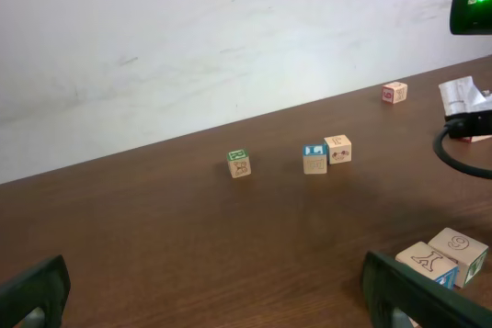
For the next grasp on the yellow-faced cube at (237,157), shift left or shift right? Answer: Right.
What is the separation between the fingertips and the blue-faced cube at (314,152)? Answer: 34.8 cm.
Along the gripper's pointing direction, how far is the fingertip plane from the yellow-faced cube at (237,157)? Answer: 33.3 cm.
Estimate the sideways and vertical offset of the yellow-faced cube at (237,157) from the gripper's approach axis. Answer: Right: 3.1 cm, down: 11.6 cm.
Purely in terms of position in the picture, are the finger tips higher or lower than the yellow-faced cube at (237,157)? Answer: Lower.
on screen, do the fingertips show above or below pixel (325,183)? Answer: Below.
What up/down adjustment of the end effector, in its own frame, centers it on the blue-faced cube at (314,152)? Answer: Down: 9.5 cm.
